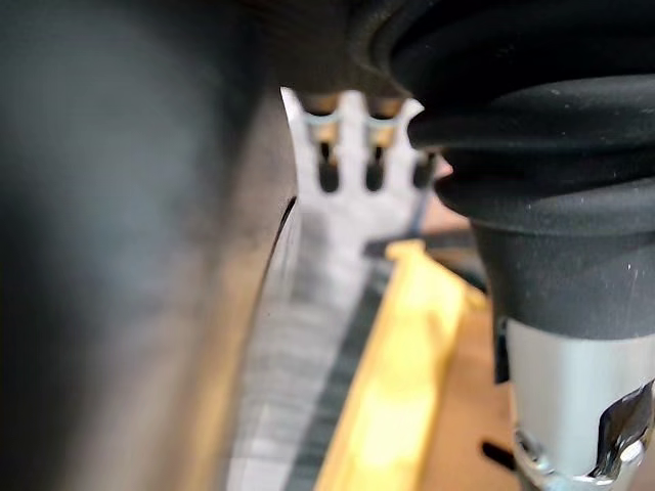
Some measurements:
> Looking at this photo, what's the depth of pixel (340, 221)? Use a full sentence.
The scene depth at pixel (340, 221) is 70.6 centimeters.
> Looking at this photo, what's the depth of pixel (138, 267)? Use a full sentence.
The scene depth at pixel (138, 267) is 6.6 centimeters.
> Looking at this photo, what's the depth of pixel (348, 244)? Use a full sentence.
The scene depth at pixel (348, 244) is 71.4 centimeters.
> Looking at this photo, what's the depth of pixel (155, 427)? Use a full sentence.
The scene depth at pixel (155, 427) is 6.7 centimeters.
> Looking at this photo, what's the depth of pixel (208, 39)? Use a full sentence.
The scene depth at pixel (208, 39) is 7.1 centimeters.
